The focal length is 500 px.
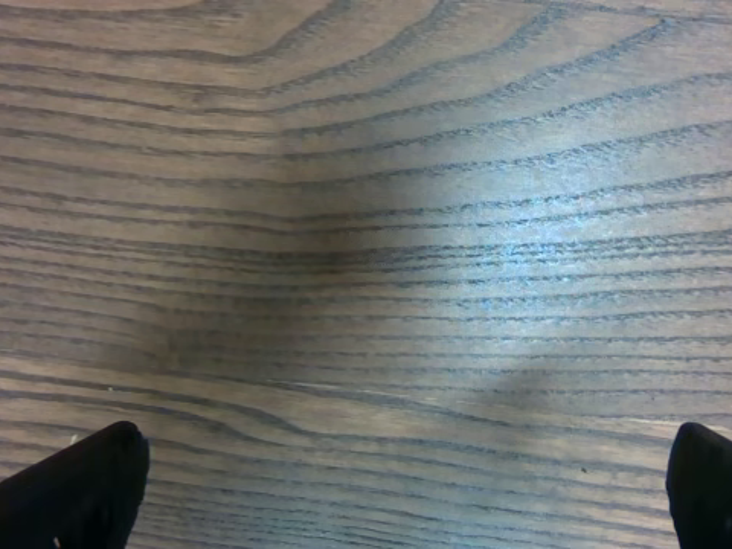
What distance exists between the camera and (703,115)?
0.140 meters

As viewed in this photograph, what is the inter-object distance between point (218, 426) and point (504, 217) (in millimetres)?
108

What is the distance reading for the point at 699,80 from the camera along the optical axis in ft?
0.458

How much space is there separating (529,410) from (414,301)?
0.049 m

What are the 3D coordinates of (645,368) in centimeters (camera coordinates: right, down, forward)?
(8.5, 2.8, 14.4)

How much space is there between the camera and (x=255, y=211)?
153 millimetres

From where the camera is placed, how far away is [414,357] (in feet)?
0.491

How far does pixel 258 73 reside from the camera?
15.2 cm

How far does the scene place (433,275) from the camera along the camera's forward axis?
0.149 meters

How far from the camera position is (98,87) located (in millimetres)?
156

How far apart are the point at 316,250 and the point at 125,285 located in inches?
2.36

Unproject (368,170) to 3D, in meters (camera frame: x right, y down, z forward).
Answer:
(0.001, -0.031, 0.149)

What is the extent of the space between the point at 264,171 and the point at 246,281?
1.33 inches

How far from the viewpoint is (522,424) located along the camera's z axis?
14.7 cm

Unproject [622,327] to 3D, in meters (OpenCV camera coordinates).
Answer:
(0.078, 0.016, 0.144)

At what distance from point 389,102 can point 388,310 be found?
0.204 feet

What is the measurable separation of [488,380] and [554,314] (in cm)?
2.8

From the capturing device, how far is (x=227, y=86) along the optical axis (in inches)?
6.00
